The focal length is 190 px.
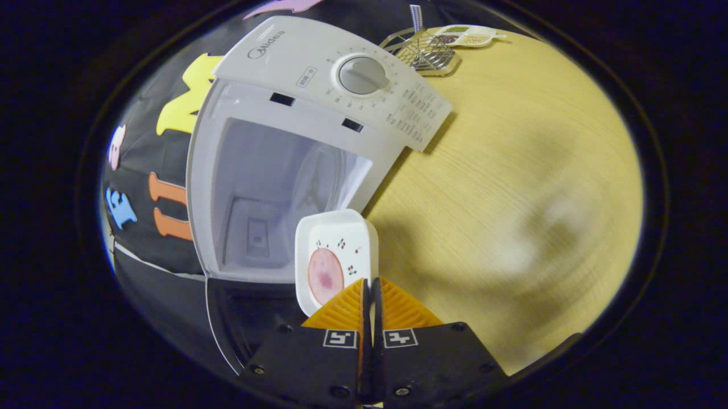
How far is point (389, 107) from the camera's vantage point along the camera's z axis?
0.130 metres

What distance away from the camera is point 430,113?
5.83 inches

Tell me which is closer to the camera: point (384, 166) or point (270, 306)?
point (384, 166)

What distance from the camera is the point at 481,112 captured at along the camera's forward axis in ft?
0.466

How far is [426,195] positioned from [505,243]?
10.4cm

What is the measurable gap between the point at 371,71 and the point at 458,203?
0.497 feet

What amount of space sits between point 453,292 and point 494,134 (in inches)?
7.09

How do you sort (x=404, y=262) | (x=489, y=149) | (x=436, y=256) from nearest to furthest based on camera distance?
1. (x=489, y=149)
2. (x=436, y=256)
3. (x=404, y=262)

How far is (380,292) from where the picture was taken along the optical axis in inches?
4.58

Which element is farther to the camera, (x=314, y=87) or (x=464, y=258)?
(x=464, y=258)

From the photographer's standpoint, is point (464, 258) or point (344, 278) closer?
point (464, 258)

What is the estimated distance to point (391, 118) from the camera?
13.9 cm

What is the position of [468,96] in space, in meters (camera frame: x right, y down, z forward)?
(0.122, -0.150, 0.153)

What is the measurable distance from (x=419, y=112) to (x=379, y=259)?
0.673 feet

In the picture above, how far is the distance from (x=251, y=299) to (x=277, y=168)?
0.356 meters

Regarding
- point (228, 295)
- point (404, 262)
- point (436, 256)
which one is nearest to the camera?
point (436, 256)

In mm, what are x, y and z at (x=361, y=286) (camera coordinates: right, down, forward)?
(-3, 66, 127)

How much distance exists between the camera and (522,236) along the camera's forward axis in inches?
4.26

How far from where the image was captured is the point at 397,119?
142 millimetres

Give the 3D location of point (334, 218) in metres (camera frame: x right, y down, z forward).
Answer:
(-0.033, 0.012, 0.195)

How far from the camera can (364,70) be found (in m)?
0.096

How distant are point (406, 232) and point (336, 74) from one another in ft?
0.625

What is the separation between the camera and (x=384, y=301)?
0.347ft
